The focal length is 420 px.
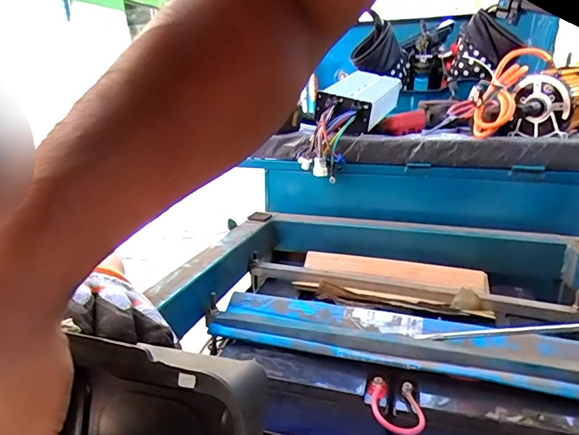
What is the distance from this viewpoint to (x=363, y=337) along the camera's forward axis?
56.8cm

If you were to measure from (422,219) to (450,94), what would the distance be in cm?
76.1

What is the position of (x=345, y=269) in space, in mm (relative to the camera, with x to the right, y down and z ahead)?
(103, 95, 773)

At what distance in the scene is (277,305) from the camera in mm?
650

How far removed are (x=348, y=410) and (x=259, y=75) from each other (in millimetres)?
404

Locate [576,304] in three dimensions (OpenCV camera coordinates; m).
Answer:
(0.428, 0.130, 0.630)

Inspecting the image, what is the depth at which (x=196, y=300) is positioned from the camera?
605mm

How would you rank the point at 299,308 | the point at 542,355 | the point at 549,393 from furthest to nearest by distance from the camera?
the point at 299,308 → the point at 542,355 → the point at 549,393

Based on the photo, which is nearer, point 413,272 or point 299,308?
point 299,308

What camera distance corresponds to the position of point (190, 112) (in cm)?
22.0

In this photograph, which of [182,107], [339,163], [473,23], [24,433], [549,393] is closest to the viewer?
[24,433]

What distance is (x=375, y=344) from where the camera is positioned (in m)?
0.55

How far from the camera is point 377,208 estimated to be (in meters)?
0.90

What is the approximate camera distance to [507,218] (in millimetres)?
846

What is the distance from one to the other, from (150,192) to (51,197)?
4.9 centimetres

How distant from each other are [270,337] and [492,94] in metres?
0.65

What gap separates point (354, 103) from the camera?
86.9 cm

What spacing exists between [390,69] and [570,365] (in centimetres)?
128.8

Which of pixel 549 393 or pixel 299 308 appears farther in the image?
pixel 299 308

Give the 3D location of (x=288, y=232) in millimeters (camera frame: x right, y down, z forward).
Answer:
(-2, 32, 891)

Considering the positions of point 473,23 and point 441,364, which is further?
point 473,23

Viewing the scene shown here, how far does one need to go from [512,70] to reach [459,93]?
61.5 centimetres

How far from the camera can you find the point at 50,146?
174 millimetres
